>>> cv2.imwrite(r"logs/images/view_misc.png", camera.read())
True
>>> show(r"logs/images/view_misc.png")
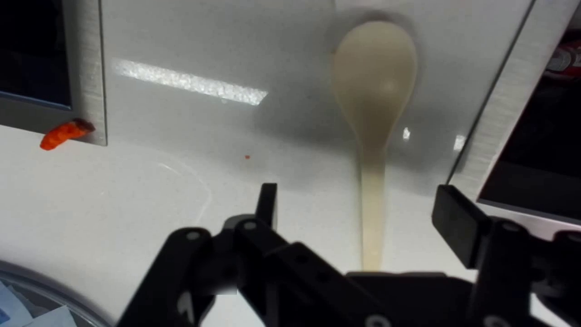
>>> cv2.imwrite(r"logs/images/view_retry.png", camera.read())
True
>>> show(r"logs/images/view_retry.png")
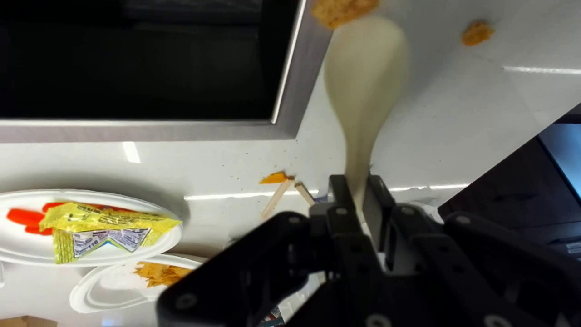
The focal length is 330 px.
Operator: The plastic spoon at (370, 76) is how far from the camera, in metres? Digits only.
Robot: 0.154
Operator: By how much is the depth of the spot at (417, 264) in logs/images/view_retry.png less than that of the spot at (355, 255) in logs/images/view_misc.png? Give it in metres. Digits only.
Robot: 0.096
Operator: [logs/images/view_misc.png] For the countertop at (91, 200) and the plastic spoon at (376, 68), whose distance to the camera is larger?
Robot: countertop
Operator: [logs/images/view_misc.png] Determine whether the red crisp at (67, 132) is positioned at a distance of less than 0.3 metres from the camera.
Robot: yes
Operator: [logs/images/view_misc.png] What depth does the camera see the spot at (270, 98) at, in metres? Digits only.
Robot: 0.160
